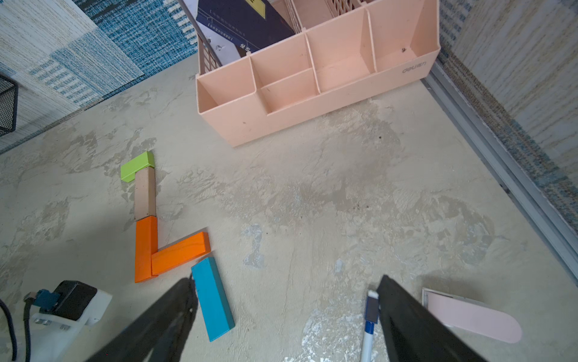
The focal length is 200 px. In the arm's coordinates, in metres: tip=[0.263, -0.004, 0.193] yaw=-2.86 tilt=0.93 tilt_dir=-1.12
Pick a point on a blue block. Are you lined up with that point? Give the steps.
Blue block: pixel (217, 315)
Spot straight below the gripper: (318, 289)
Offset right in the image ≈ -0.127 m
Offset up in the image ≈ -0.028 m
Image right, in the arm's axes = (cos(yaw), sin(yaw)) = (cos(-2.86), sin(-2.86)) = (-0.961, -0.278)
Image up, in the arm's axes = (-sin(yaw), cos(yaw)) = (0.278, -0.961)
Move = offset right · image right + offset up · image up = -0.127 · (-0.961, -0.278) + (-0.028) · (0.278, -0.961) = (0.114, 0.062) m
Goal = tip + move = (0.263, -0.004) + (0.114, 0.062) = (0.377, 0.058) m
Distance to move = √(0.114² + 0.062²) = 0.130 m
Lined up (within 0.02 m)? 0.130 ≥ 0.02, so no
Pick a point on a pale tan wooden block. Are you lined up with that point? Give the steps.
Pale tan wooden block: pixel (145, 190)
Spot straight below the gripper: (318, 289)
Offset right in the image ≈ -0.291 m
Offset up in the image ≈ 0.142 m
Image right, in the arm's axes = (cos(yaw), sin(yaw)) = (cos(-2.86), sin(-2.86)) = (-0.961, -0.278)
Image up, in the arm's axes = (-sin(yaw), cos(yaw)) = (0.278, -0.961)
Move = offset right · image right + offset up · image up = -0.291 · (-0.961, -0.278) + 0.142 · (0.278, -0.961) = (0.319, -0.056) m
Goal = tip + move = (0.263, -0.004) + (0.319, -0.056) = (0.582, -0.060) m
Distance to move = √(0.319² + (-0.056)²) = 0.324 m
Lined up (within 0.02 m)? 0.324 ≥ 0.02, so no
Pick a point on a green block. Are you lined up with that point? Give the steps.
Green block: pixel (143, 161)
Spot straight below the gripper: (318, 289)
Offset right in the image ≈ -0.311 m
Offset up in the image ≈ 0.196 m
Image right, in the arm's axes = (cos(yaw), sin(yaw)) = (cos(-2.86), sin(-2.86)) = (-0.961, -0.278)
Image up, in the arm's axes = (-sin(yaw), cos(yaw)) = (0.278, -0.961)
Move = offset right · image right + offset up · image up = -0.311 · (-0.961, -0.278) + 0.196 · (0.278, -0.961) = (0.353, -0.102) m
Goal = tip + move = (0.263, -0.004) + (0.353, -0.102) = (0.616, -0.106) m
Distance to move = √(0.353² + (-0.102)²) = 0.367 m
Lined up (within 0.02 m)? 0.367 ≥ 0.02, so no
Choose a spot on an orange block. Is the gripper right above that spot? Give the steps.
Orange block: pixel (193, 246)
Spot straight below the gripper: (318, 289)
Offset right in the image ≈ -0.177 m
Offset up in the image ≈ 0.051 m
Image right, in the arm's axes = (cos(yaw), sin(yaw)) = (cos(-2.86), sin(-2.86)) = (-0.961, -0.278)
Image up, in the arm's axes = (-sin(yaw), cos(yaw)) = (0.278, -0.961)
Move = offset right · image right + offset up · image up = -0.177 · (-0.961, -0.278) + 0.051 · (0.278, -0.961) = (0.184, 0.000) m
Goal = tip + move = (0.263, -0.004) + (0.184, 0.000) = (0.447, -0.004) m
Distance to move = √(0.184² + 0.000²) = 0.184 m
Lined up (within 0.02 m)? 0.184 ≥ 0.02, so no
